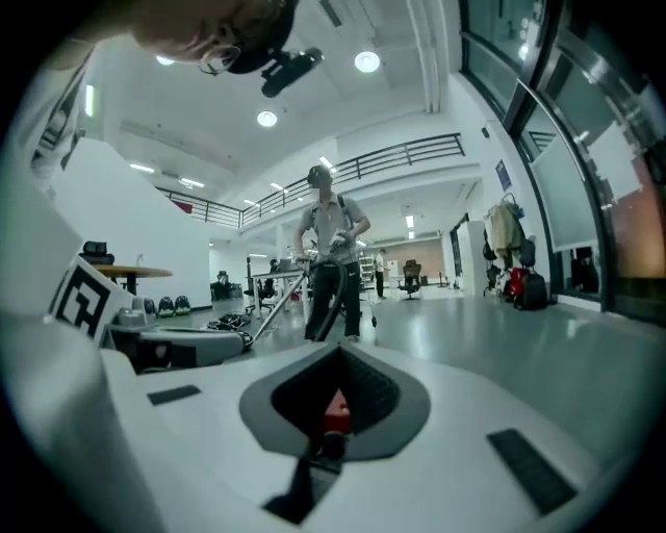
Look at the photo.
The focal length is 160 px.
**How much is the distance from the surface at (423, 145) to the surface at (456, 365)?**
roughly 4.56 meters

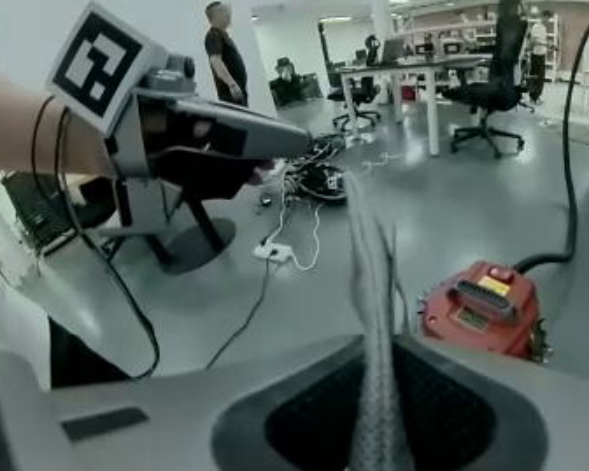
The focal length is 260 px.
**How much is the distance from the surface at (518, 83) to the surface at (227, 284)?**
roughly 2.45 meters

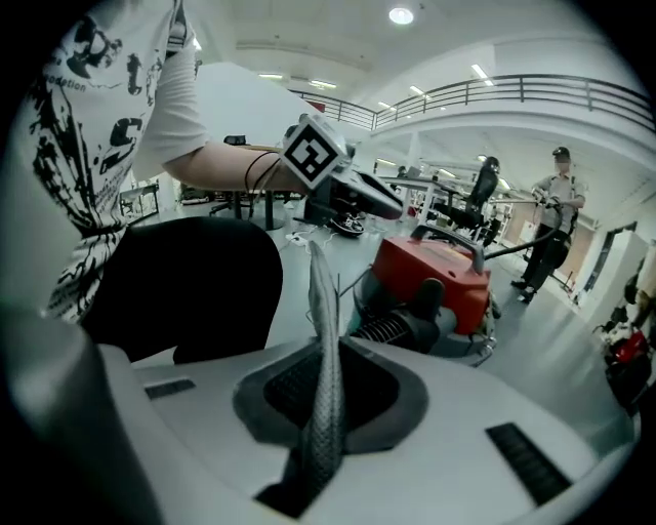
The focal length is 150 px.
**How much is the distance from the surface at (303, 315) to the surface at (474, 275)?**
roughly 0.62 meters

